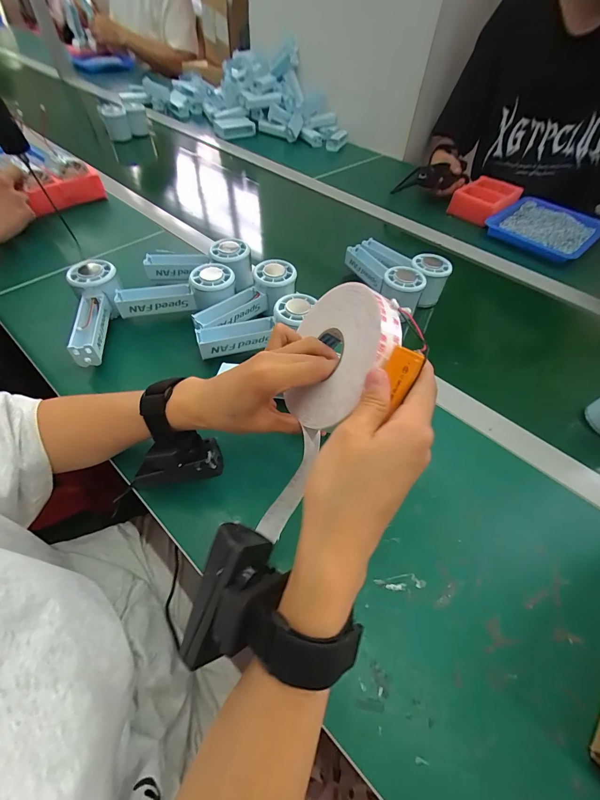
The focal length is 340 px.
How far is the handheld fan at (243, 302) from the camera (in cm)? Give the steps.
Endpoints: (197, 330), (285, 261)
True size ≈ 14.6 cm
Size in the image = √((285 − 197)² + (330 − 261)²) = 112 px
Distance from the camera = focal length × true size / size in the image = 340 × 14.6 / 112 = 44.3 cm
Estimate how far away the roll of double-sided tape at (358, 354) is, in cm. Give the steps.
Endpoints: (379, 294), (290, 414)
True size ≈ 11.4 cm
Size in the image = √((379 − 290)² + (414 − 294)²) = 149 px
Distance from the camera = focal length × true size / size in the image = 340 × 11.4 / 149 = 26.0 cm
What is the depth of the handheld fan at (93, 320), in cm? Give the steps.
Endpoints: (92, 259), (94, 367)
True size ≈ 13.5 cm
Size in the image = √((94 − 92)² + (367 − 259)²) = 108 px
Distance from the camera = focal length × true size / size in the image = 340 × 13.5 / 108 = 42.5 cm
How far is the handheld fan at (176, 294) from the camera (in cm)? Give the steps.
Endpoints: (118, 312), (234, 276)
True size ≈ 16.5 cm
Size in the image = √((234 − 118)² + (312 − 276)²) = 121 px
Distance from the camera = focal length × true size / size in the image = 340 × 16.5 / 121 = 46.4 cm
